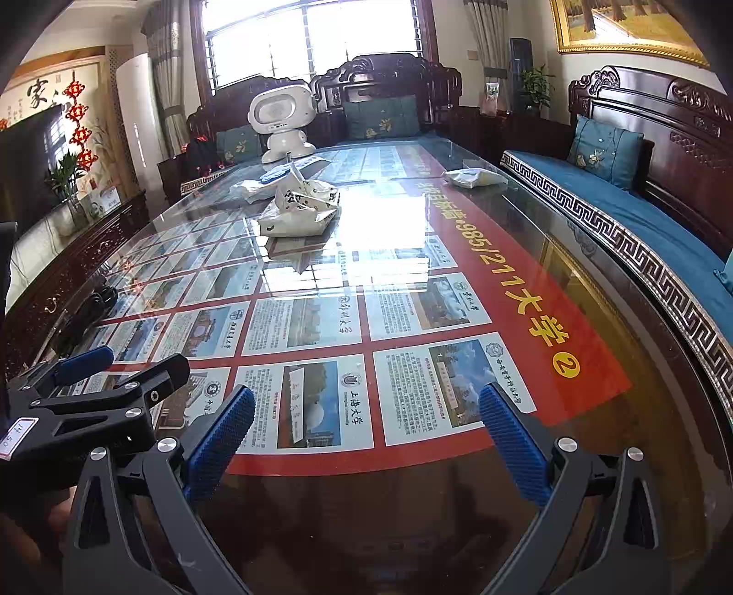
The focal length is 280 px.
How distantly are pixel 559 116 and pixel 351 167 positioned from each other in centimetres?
173.2

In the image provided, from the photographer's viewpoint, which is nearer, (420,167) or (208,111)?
(420,167)

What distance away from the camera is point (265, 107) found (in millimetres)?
805

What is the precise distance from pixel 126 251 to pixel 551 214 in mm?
880

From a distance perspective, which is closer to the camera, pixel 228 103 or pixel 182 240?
pixel 182 240

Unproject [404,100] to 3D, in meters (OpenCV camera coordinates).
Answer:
(0.284, -1.473, 1.590)

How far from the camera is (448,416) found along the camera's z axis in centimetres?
15.7

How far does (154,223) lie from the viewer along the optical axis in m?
0.60

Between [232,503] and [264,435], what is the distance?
0.05 meters

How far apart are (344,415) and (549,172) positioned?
1259mm

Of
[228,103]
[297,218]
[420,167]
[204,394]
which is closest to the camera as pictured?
[204,394]

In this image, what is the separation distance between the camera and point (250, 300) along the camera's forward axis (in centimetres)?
26.7

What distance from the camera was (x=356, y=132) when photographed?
5.676ft

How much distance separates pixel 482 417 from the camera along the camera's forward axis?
10.9 centimetres

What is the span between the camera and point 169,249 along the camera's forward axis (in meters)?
0.42

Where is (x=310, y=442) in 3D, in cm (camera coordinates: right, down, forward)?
(-3.3, 8.1, 15.3)

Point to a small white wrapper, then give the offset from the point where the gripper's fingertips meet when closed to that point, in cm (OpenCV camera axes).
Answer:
(473, 176), offset (20.3, -28.1, 33.0)

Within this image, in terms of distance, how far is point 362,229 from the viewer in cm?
36.2
